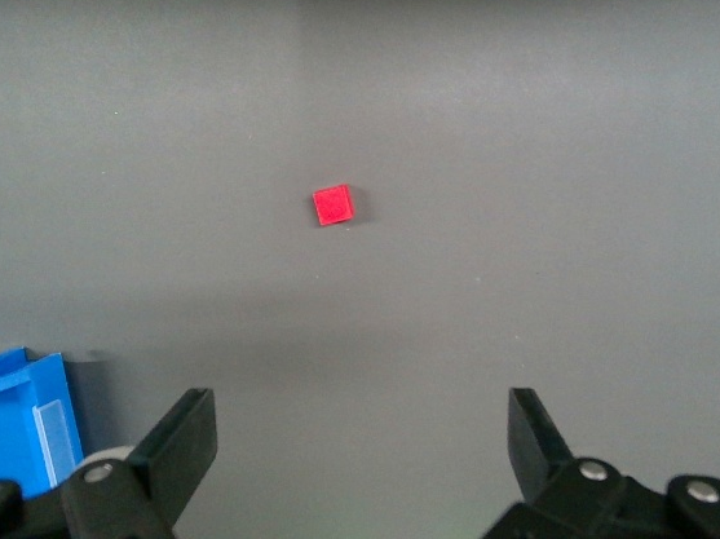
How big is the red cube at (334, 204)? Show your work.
Actual size: about 4.0 cm
Edges: (317, 209), (351, 200)
Size in the image = sqrt((351 - 317)^2 + (209 - 200)^2) = 35 px
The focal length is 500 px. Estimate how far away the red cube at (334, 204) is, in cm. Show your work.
Depth = focal length * actual size / size in the image = 500 * 4.0 / 35 = 57.1 cm
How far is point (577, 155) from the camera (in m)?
0.566
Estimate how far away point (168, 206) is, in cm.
58.1
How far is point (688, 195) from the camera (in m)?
0.572
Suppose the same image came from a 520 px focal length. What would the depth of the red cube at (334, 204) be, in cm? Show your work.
Depth = focal length * actual size / size in the image = 520 * 4.0 / 35 = 59.4 cm
